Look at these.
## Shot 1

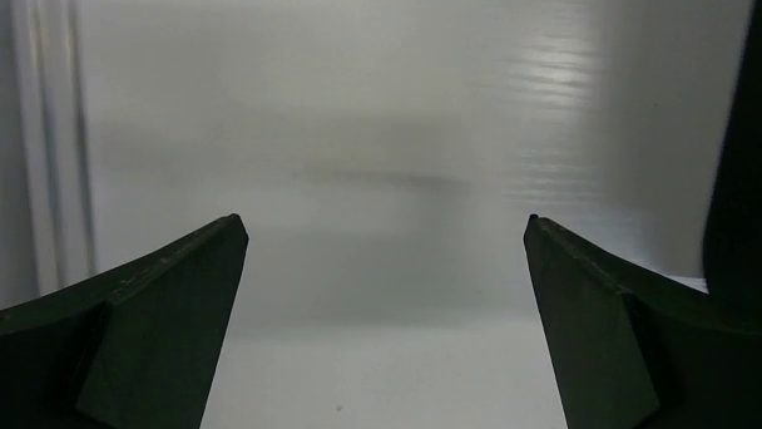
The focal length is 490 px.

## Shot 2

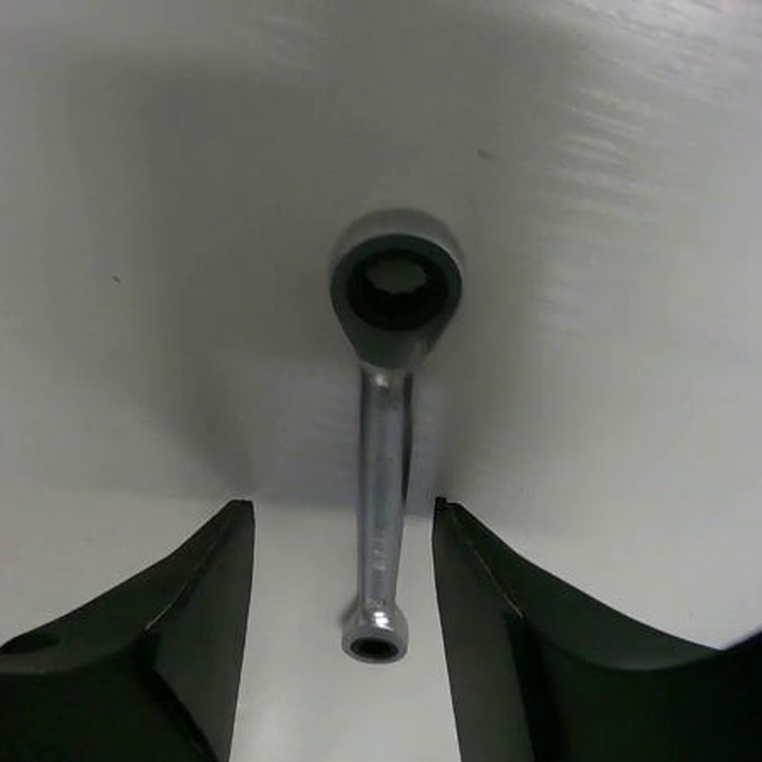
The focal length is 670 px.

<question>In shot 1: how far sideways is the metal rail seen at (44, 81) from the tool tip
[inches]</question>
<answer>left: 5.5</answer>
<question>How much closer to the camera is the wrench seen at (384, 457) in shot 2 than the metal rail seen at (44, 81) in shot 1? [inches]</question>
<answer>2.5</answer>
